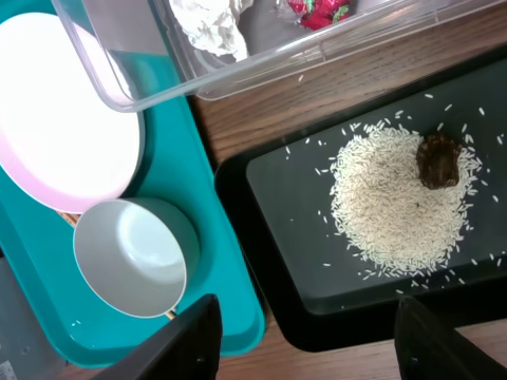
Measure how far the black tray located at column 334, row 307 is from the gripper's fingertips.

25.0 centimetres

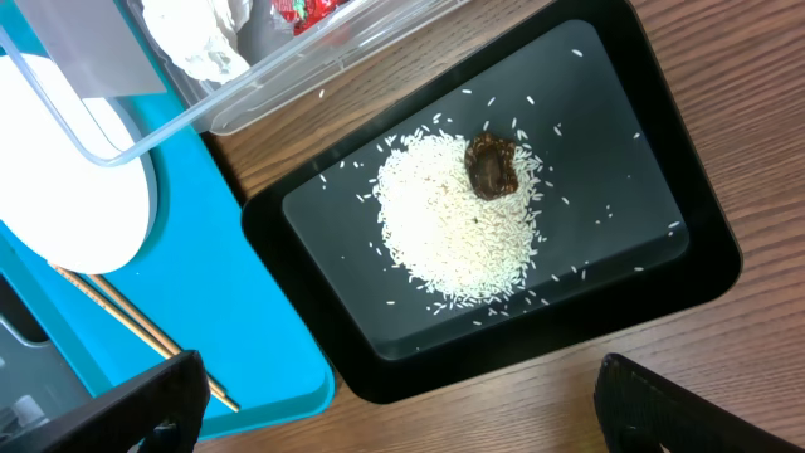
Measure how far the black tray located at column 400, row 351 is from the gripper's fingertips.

25.8 centimetres

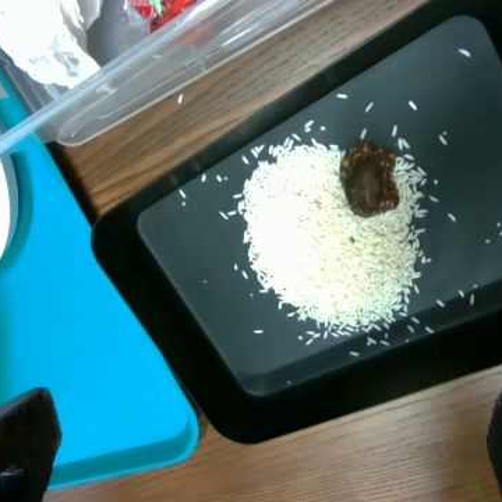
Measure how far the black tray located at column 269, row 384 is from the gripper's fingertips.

25.6 centimetres

